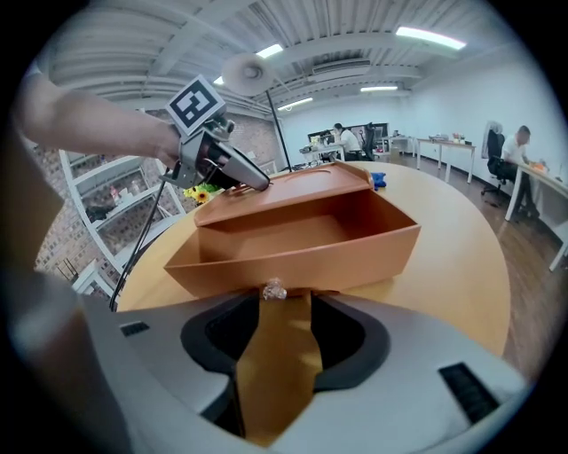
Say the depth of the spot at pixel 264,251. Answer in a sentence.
The spot at pixel 264,251 sits 19.5 centimetres from the camera.

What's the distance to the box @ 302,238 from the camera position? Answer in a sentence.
The estimated depth of the box @ 302,238 from the camera is 20.2 centimetres.

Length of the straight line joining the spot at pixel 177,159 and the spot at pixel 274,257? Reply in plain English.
Straight-line distance, the spot at pixel 177,159 to the spot at pixel 274,257: 21.4 centimetres.

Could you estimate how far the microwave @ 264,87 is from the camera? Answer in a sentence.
I can't see the microwave here.

